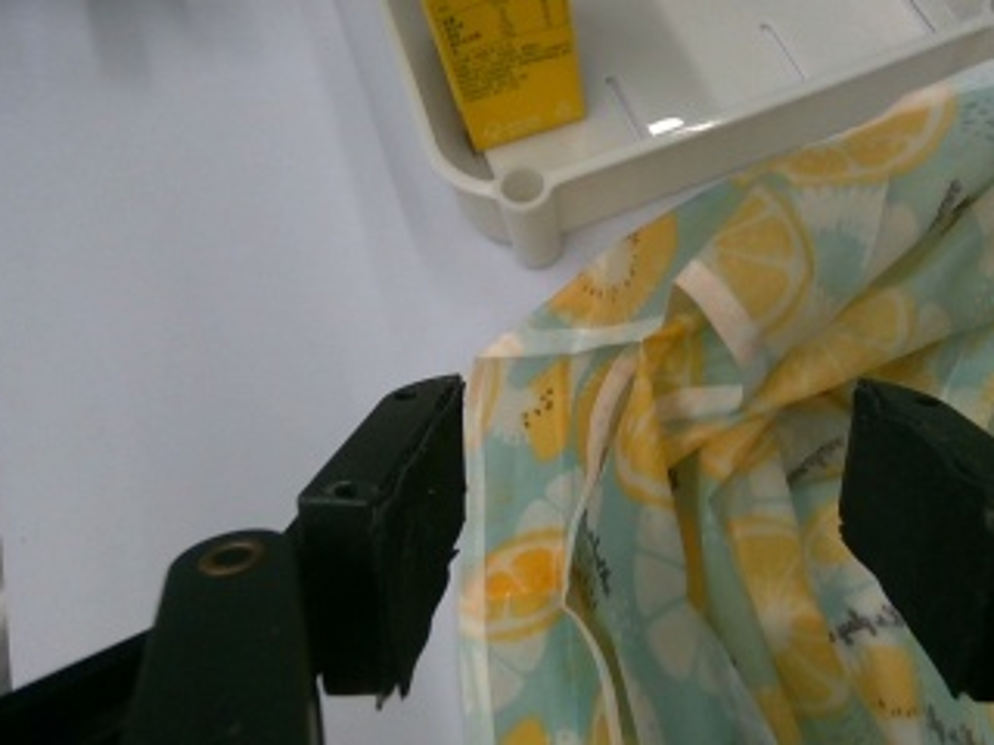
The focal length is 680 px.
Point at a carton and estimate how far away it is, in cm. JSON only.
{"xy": [507, 60], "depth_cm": 20.8}
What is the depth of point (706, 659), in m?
0.130
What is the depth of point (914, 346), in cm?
16.6
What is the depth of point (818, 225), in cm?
15.0
